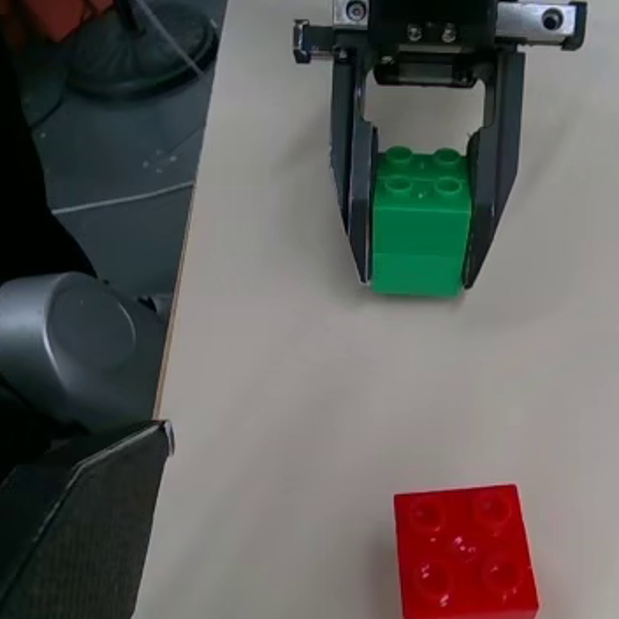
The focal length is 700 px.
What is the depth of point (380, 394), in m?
0.232
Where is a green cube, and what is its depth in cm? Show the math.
Position in the image: (422, 190)
Opposite edges: (417, 294), (425, 155)
Span in the image = √((425 - 417)² + (294 - 155)²) = 139 px
Physical span ≈ 4.7 cm
Depth = focal length · physical span / span in the image = 700 · 4.7 / 139 = 23.7 cm
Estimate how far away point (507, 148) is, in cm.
22.2
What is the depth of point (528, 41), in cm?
21.4
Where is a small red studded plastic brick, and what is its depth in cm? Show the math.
Position in the image: (470, 589)
Opposite edges: (399, 575), (530, 563)
Span in the image = √((530 - 399)² + (575 - 563)²) = 132 px
Physical span ≈ 3.0 cm
Depth = focal length · physical span / span in the image = 700 · 3.0 / 132 = 15.9 cm
